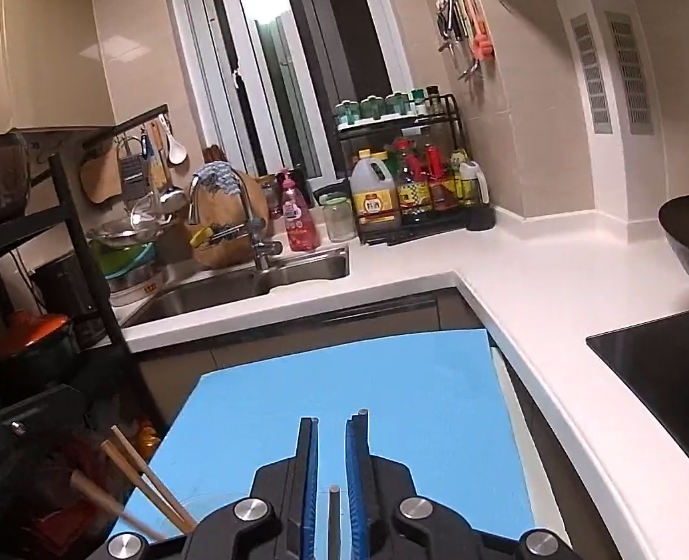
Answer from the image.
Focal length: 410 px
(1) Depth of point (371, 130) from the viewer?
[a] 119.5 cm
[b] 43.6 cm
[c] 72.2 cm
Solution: a
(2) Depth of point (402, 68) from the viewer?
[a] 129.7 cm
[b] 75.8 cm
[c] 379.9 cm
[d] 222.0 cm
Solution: a
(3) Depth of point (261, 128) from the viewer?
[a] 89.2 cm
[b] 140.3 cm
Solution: b
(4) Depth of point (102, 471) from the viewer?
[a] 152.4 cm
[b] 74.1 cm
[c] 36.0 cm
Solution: b
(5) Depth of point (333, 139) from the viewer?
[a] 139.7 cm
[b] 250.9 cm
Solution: a
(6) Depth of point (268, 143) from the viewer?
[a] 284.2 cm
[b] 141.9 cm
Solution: b
